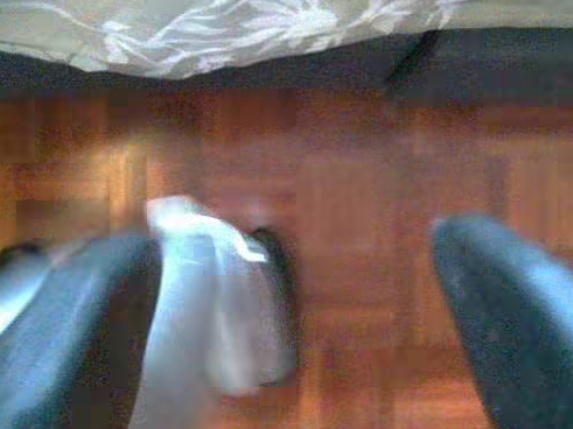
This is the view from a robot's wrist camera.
(1) Give me the direct distance from the spot at pixel (501,407) to the spot at pixel (505,267).
(A) 23mm (B) 43mm
Solution: A
(2) Give me the direct distance from the spot at pixel (235,43) to the spot at pixel (167,174).
(A) 244mm (B) 344mm (C) 174mm
Solution: B
(3) Give me the direct distance from the spot at pixel (392,254) to the spot at pixel (547,333).
(A) 290mm (B) 608mm
Solution: B
(4) What's farther from the viewpoint: the spot at pixel (392,254) or the spot at pixel (546,371)?
(A) the spot at pixel (546,371) (B) the spot at pixel (392,254)
Solution: B
(5) Check if the spot at pixel (501,407) is closer to camera than the spot at pixel (235,43).
(A) Yes (B) No
Solution: A
(6) what depth is the spot at pixel (505,267) at
(A) 73mm (B) 50mm
Solution: A
(7) Give me the range from the camera to the spot at pixel (167,174).
(A) 401mm (B) 660mm
Solution: B
